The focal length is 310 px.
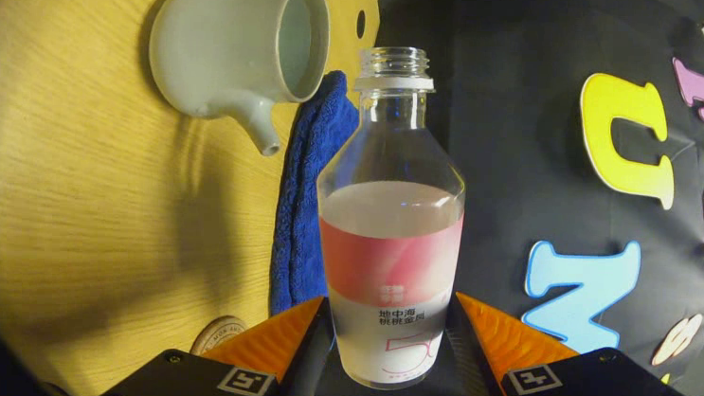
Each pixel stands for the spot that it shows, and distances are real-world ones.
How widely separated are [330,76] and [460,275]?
0.42 m

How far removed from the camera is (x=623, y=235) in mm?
446

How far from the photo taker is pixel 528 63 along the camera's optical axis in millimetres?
495

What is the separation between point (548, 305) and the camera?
0.46 m

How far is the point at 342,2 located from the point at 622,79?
655mm

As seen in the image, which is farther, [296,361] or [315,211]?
[315,211]

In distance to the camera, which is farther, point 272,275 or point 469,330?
point 272,275

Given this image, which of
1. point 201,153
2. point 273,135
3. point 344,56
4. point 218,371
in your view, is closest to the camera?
point 218,371

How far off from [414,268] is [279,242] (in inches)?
7.70

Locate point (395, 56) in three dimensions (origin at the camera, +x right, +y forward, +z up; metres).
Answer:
(0.014, 0.089, 0.053)

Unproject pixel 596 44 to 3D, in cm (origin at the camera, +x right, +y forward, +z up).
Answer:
(55.1, 43.1, 38.7)

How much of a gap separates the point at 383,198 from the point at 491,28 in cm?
63.2

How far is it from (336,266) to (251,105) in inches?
2.98

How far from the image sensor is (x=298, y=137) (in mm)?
278

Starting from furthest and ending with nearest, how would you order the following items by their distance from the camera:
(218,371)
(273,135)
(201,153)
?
(201,153) → (273,135) → (218,371)

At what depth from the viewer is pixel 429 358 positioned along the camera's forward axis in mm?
129

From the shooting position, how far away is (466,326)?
4.17 inches

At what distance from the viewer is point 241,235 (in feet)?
0.72

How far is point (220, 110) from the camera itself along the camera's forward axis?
0.11 m

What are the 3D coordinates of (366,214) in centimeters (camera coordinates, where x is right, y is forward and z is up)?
(0.4, 9.4, -0.6)

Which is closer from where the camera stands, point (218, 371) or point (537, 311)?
point (218, 371)

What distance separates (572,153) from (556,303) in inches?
13.59

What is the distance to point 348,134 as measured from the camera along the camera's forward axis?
0.36m
